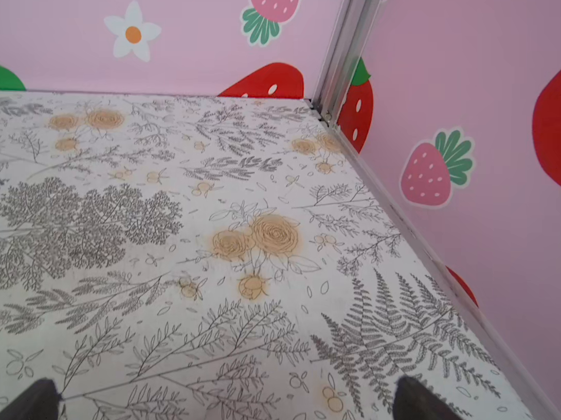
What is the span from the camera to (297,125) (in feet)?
1.41

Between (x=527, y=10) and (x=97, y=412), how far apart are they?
391 millimetres

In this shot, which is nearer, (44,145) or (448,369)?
(448,369)

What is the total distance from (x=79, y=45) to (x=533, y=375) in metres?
0.53

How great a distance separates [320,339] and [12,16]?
434 mm

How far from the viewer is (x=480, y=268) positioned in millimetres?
338

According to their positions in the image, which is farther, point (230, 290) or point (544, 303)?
point (544, 303)

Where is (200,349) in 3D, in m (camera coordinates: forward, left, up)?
(0.208, 0.050, -0.080)

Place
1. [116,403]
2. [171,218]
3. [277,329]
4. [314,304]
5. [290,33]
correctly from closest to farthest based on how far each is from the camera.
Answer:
1. [116,403]
2. [277,329]
3. [314,304]
4. [171,218]
5. [290,33]

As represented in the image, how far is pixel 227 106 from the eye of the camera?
42.6 centimetres

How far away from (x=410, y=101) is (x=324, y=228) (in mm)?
190

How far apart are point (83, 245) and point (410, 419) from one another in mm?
227

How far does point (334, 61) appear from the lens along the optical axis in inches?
19.10

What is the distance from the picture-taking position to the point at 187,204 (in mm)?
291

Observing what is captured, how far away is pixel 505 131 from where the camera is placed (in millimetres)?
315

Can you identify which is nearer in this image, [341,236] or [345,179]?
[341,236]

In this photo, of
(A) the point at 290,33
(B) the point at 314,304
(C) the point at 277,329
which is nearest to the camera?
(C) the point at 277,329

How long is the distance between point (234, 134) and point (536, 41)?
0.26 meters

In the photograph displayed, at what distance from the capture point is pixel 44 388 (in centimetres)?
8.1

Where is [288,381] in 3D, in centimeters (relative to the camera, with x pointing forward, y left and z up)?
(21.0, -0.3, -9.5)

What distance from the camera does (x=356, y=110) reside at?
19.67 inches

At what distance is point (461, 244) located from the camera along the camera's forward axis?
35.5cm

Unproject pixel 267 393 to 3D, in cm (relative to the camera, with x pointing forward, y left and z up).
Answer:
(20.2, 0.9, -9.9)
